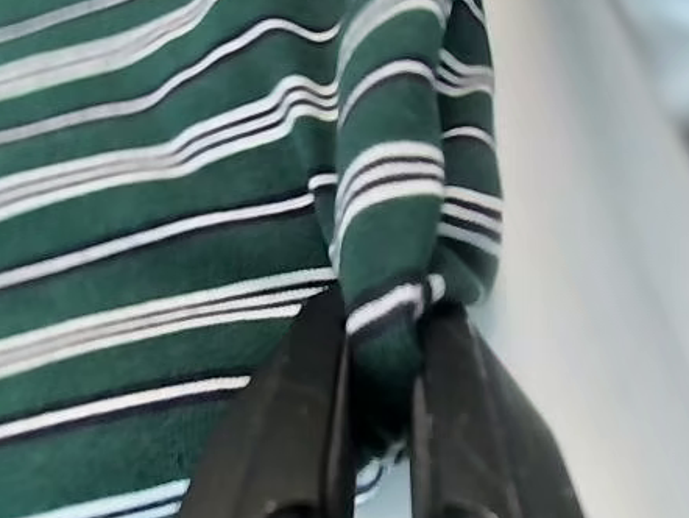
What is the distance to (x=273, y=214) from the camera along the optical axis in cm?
10.9

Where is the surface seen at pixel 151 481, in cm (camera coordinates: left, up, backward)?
(3.7, -4.3, -9.5)

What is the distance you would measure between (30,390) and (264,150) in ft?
0.24

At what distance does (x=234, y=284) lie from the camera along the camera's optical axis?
0.349ft

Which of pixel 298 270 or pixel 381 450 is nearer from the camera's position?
pixel 381 450

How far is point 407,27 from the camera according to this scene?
10.0 cm

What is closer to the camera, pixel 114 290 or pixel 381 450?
pixel 381 450

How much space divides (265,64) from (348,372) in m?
0.09

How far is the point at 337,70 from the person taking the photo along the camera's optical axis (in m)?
0.12

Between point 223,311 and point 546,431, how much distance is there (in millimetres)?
69

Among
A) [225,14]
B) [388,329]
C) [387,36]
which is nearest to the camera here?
[388,329]

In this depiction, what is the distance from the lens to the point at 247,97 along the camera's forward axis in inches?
4.82

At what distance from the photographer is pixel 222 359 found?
0.10 m

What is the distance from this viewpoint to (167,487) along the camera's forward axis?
95 mm

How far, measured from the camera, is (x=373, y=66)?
0.10 metres

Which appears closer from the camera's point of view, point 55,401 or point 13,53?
point 55,401

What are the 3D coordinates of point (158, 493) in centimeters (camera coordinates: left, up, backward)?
(3.6, -4.5, -9.5)

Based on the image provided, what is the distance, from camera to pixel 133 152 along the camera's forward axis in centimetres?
12.6

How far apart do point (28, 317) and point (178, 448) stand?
4.9cm

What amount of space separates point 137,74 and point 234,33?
0.099 feet

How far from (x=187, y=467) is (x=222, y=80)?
0.307 feet

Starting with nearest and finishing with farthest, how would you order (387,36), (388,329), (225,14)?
(388,329)
(387,36)
(225,14)

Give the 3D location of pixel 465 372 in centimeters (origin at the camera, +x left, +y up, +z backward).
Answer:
(-1.7, -1.6, -6.5)
